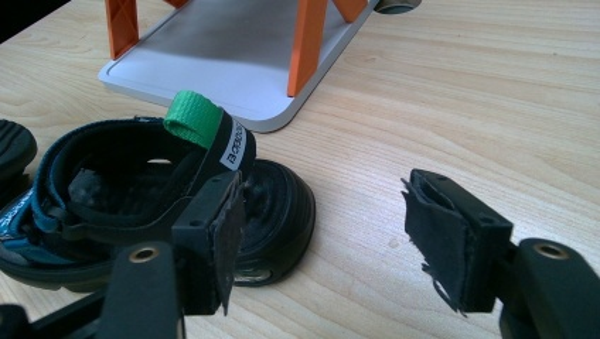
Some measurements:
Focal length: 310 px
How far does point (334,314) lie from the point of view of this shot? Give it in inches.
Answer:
6.0
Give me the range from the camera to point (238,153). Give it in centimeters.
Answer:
12.9
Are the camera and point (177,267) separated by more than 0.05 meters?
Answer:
yes
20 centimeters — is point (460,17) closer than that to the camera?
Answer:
no
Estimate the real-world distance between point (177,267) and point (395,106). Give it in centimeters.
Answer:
19.9
